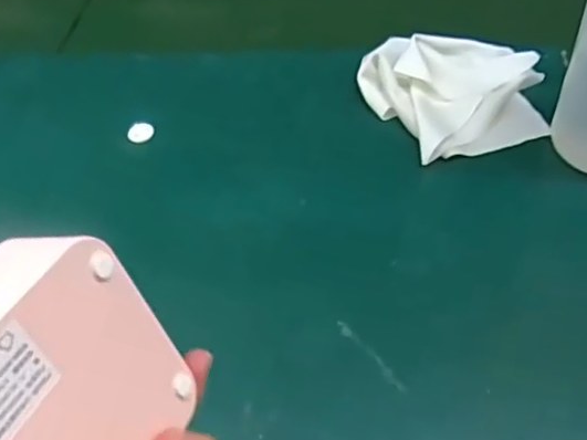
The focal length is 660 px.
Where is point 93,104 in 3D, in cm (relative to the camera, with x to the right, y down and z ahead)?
(-16.7, -9.6, 54.6)

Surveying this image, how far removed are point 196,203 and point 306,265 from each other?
9.9cm

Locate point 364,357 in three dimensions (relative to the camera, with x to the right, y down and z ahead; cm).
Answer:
(4.1, 8.0, 38.3)

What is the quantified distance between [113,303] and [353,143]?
289 millimetres

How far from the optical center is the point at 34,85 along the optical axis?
1.851 feet

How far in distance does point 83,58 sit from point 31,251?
399 mm

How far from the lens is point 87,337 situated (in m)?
0.235

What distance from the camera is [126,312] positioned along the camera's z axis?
25.0 centimetres

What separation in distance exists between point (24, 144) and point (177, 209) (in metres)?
0.142

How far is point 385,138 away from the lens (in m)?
0.495

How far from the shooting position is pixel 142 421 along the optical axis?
0.845 feet

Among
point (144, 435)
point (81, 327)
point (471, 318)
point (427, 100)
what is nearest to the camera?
point (81, 327)

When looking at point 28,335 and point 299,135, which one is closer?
point 28,335

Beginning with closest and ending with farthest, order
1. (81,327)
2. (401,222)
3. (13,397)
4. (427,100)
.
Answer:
(13,397)
(81,327)
(401,222)
(427,100)

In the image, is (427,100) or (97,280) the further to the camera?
(427,100)

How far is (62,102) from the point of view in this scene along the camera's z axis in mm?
548

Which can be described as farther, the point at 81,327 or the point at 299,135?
the point at 299,135

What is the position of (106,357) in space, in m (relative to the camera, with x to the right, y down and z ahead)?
(-0.069, 0.051, 0.243)

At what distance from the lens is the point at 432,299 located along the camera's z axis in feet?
1.319

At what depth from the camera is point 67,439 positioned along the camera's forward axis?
22.8 centimetres

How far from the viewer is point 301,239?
1.451 ft

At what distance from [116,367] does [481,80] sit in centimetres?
37.5

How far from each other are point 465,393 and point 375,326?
6.4 cm
